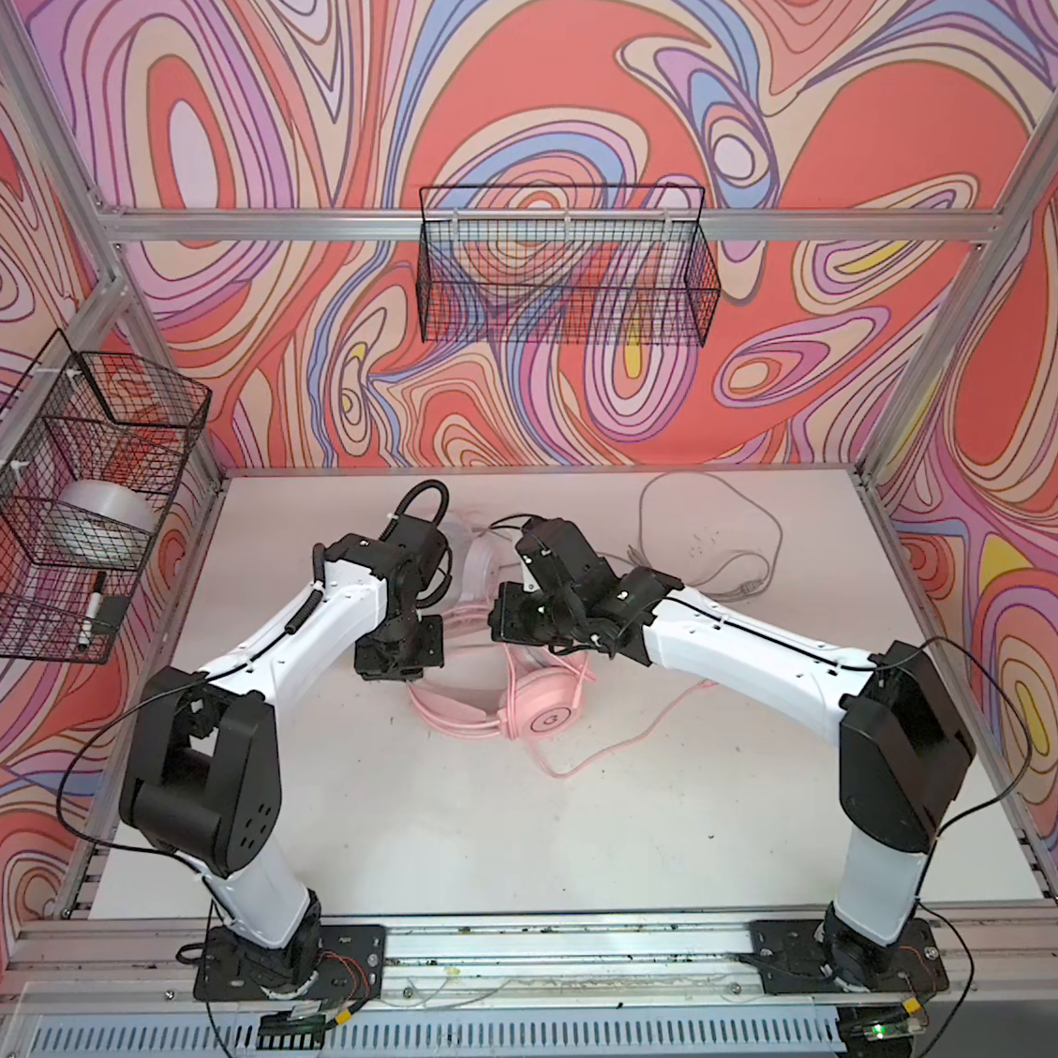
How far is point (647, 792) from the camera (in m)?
0.867
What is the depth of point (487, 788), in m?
0.870
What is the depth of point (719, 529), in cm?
116.2
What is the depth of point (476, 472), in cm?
127.0
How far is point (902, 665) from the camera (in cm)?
49.0
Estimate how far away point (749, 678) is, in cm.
54.8
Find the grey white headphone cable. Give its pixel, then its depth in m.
(780, 544), 1.141 m
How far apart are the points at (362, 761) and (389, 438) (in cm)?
58.0
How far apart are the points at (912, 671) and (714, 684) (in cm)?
48.4
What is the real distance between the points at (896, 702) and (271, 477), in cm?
107.2
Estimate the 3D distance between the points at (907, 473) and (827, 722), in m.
0.863
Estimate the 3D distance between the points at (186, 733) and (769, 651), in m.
0.448
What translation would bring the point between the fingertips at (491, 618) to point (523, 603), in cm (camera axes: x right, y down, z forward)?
3.8, -2.7, -9.6
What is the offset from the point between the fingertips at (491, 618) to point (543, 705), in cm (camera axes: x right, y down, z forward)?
6.3, 9.2, -7.1
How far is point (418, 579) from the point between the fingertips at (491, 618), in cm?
19.9
